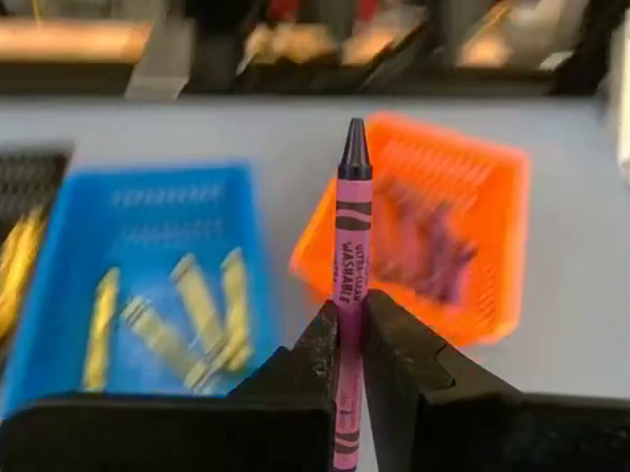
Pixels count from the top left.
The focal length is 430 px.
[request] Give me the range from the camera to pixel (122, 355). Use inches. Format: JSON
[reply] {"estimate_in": 9.2}
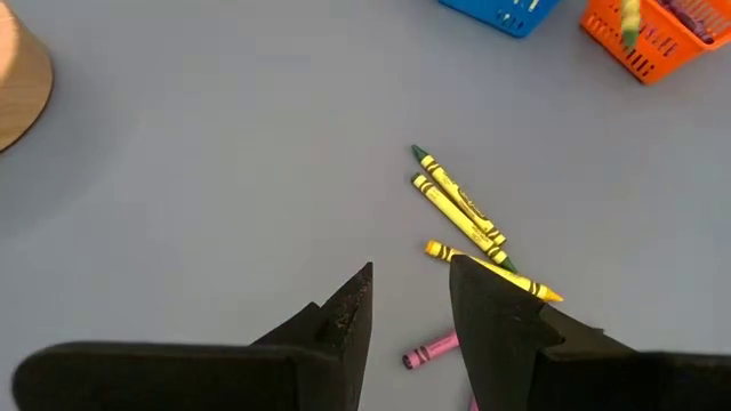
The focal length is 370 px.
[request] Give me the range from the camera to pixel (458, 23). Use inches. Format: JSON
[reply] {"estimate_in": 12.8}
